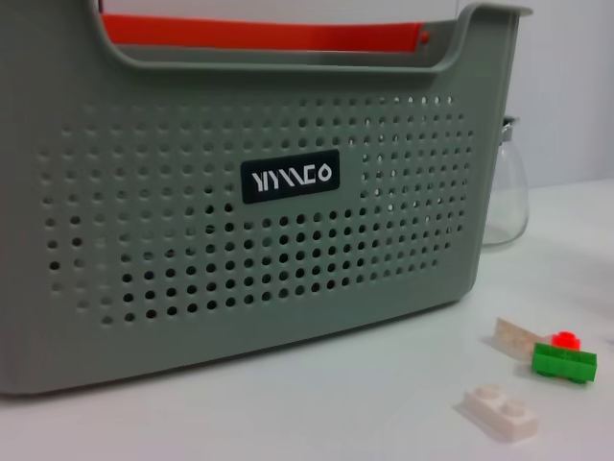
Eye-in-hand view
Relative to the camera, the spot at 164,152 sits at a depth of 27.0 centimeters.
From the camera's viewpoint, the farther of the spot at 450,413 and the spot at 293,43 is the spot at 293,43.
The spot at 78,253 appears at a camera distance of 26.6 centimeters.
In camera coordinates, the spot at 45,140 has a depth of 24.6 centimeters.
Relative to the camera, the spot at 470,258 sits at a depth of 39.9 centimeters.
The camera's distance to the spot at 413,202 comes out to 35.3 centimeters.
